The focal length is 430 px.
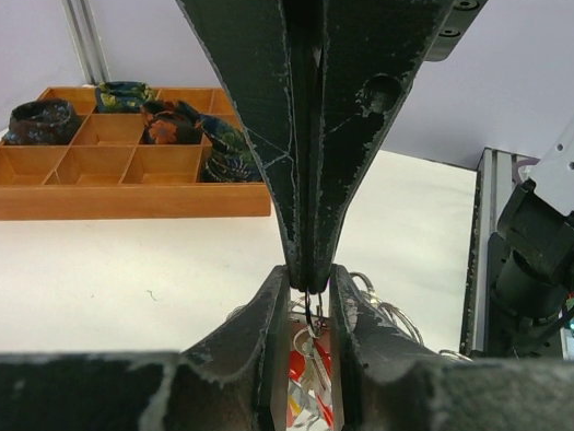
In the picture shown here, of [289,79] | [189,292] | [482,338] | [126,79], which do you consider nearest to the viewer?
[289,79]

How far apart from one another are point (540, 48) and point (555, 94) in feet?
0.237

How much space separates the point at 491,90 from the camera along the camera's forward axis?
60.9 centimetres

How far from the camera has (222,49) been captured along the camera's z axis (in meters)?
0.080

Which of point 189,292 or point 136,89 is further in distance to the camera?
point 136,89

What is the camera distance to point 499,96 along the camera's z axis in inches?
24.02

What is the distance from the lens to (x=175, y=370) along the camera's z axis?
34mm

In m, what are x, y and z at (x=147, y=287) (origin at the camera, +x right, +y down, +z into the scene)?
(-0.146, 0.075, 0.456)

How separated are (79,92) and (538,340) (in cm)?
70.6

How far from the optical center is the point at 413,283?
458mm

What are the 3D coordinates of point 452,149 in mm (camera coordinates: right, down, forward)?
(272, -109, 687)

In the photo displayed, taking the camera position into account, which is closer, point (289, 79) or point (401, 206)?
point (289, 79)

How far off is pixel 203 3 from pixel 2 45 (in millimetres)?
769

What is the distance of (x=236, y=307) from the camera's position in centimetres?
43.5

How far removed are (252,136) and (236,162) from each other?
16.92 inches

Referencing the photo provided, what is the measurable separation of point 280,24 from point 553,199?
0.327m

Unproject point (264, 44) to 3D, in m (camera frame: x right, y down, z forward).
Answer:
(-0.004, -0.031, 0.077)

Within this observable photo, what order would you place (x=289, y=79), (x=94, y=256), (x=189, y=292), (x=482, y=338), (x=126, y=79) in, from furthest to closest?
(x=126, y=79), (x=94, y=256), (x=189, y=292), (x=482, y=338), (x=289, y=79)

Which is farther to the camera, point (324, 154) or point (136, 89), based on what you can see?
point (136, 89)

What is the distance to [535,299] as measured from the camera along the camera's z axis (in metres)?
0.384

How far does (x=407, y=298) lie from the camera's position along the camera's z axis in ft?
1.455

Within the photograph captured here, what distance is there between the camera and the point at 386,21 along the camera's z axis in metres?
0.068

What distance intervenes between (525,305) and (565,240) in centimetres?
10.4
